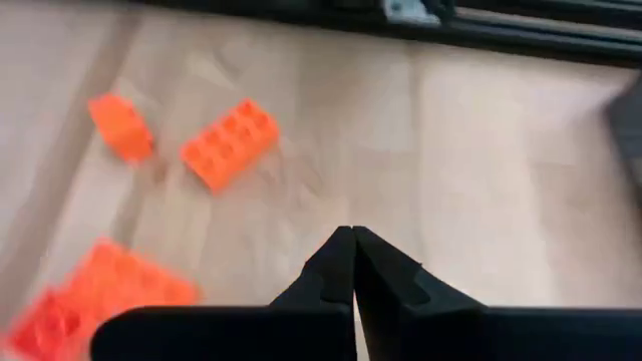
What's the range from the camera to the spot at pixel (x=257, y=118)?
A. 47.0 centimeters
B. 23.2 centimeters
B.
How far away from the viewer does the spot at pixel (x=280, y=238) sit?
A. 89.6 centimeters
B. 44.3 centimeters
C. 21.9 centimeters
C.
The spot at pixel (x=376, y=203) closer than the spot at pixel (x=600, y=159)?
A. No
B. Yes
B.
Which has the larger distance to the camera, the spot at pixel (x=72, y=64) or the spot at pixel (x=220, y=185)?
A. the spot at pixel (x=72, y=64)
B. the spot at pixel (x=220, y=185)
A.
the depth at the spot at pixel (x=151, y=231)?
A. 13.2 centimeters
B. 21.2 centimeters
B.
